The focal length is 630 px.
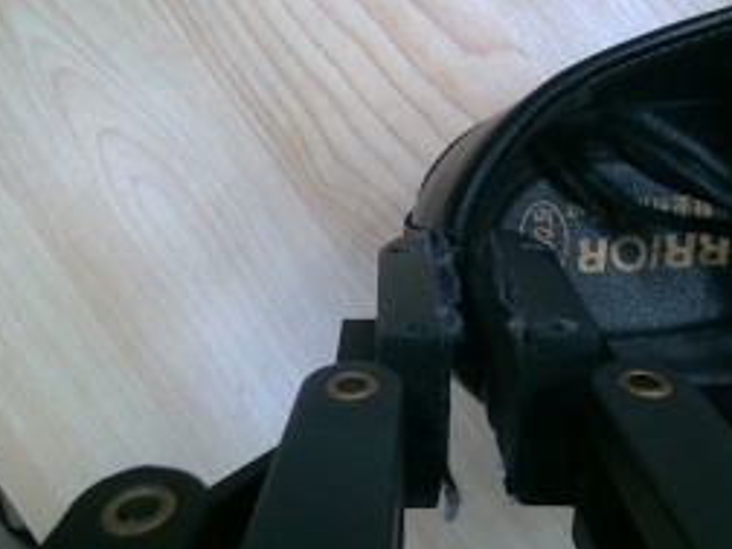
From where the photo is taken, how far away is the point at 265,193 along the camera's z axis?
0.218 m

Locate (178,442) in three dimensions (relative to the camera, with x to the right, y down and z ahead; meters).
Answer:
(-0.068, 0.062, 0.240)

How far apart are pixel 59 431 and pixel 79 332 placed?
41 mm

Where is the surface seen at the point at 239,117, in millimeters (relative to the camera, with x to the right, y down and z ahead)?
(-43, -54, 218)

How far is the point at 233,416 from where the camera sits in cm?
23.1

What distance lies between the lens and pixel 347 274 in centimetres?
21.3

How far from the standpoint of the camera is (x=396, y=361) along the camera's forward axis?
8.0 cm

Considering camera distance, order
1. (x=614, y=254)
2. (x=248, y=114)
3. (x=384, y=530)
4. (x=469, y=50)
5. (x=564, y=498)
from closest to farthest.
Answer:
(x=384, y=530) < (x=564, y=498) < (x=614, y=254) < (x=469, y=50) < (x=248, y=114)

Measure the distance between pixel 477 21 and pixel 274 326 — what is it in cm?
12.1

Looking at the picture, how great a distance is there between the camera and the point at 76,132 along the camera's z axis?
237 mm

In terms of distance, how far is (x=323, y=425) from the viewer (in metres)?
0.067

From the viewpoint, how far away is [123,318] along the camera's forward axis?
0.789 ft

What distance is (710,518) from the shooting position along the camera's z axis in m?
0.052

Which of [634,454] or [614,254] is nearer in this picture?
[634,454]

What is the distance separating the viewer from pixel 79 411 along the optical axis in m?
0.251

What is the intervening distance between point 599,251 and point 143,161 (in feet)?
0.526

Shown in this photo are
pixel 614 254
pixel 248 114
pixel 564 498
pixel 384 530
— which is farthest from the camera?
pixel 248 114

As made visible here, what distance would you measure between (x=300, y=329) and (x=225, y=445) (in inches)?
2.10

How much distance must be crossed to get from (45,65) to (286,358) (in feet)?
0.464

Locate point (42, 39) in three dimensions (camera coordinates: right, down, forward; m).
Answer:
(-0.119, -0.087, 0.238)

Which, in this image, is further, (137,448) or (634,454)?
(137,448)

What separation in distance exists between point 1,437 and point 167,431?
7.6 cm

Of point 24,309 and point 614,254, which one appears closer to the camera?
point 614,254
